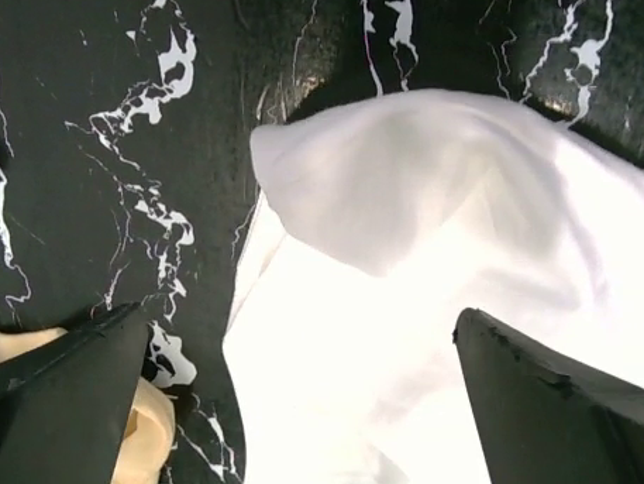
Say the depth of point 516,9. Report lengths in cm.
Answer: ~19.0 cm
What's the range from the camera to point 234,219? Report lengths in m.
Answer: ~0.245 m
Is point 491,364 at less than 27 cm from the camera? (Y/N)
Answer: Y
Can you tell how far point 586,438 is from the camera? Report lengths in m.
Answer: ~0.080 m
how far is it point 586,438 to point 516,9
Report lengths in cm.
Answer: ~15.7 cm
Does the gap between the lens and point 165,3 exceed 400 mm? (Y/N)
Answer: N
